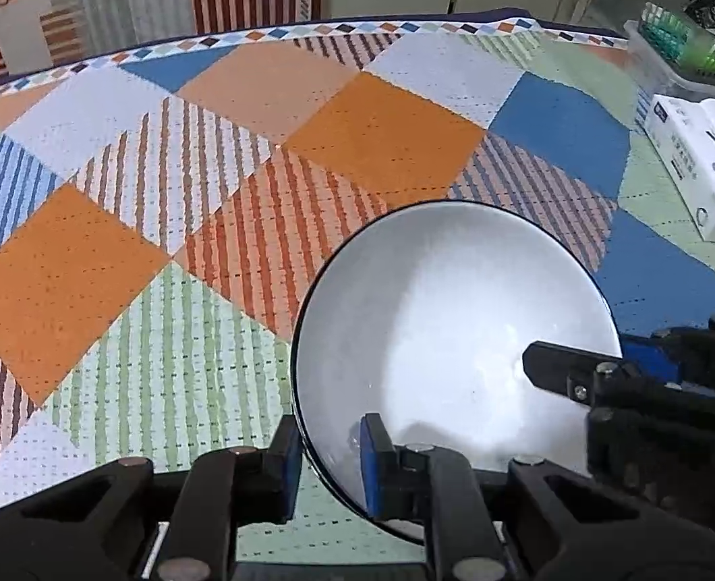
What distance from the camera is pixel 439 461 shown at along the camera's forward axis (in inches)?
3.93

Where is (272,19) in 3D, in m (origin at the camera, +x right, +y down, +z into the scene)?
(-0.200, -0.673, 1.103)

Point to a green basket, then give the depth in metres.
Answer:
(687, 44), 0.369 metres

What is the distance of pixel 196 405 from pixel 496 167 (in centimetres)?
27.0

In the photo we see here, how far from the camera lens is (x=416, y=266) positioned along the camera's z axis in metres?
0.182

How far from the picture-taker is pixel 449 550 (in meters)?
0.065

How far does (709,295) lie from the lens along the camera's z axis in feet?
1.051

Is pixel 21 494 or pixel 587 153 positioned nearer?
pixel 21 494

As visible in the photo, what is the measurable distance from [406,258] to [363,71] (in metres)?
0.301

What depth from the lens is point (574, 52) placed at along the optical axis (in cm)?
48.3

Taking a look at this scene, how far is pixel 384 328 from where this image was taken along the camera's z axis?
18.1 centimetres

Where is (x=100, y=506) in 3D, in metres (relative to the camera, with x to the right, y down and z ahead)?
(-0.043, 0.036, 0.071)

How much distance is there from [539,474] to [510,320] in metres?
0.102

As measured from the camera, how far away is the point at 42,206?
317 millimetres

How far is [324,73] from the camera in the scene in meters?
0.412

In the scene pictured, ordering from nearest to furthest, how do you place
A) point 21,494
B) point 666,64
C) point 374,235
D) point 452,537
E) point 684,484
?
1. point 452,537
2. point 684,484
3. point 374,235
4. point 21,494
5. point 666,64

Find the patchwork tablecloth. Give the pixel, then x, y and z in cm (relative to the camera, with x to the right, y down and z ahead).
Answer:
(201,216), at (-10.3, -5.0, 32.0)

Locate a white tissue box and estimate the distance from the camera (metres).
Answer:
[713, 162], 0.330 metres

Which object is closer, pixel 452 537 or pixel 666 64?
pixel 452 537

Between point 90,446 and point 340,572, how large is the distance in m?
0.230
